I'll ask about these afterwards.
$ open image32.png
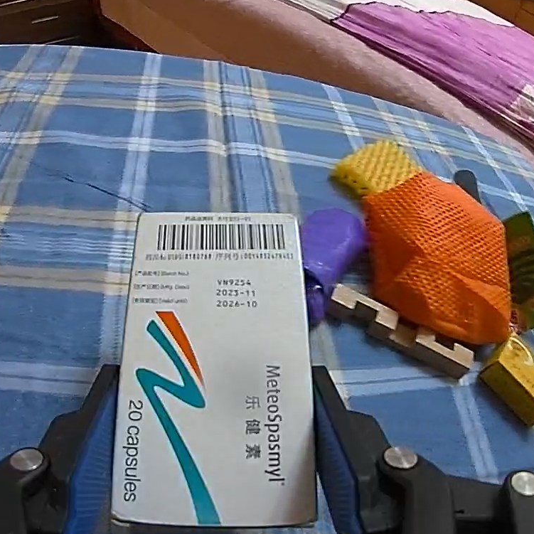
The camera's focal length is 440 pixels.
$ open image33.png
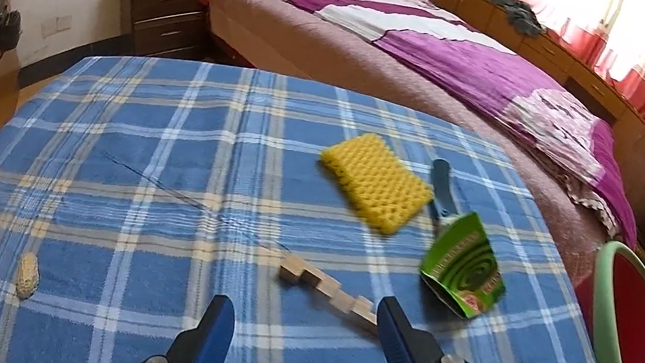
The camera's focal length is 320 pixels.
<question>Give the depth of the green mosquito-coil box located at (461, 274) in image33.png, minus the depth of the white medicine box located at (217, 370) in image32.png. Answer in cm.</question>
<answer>8.4 centimeters</answer>
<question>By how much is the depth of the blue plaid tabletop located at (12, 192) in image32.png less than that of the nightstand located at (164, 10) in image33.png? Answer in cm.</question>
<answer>93.5 centimeters</answer>
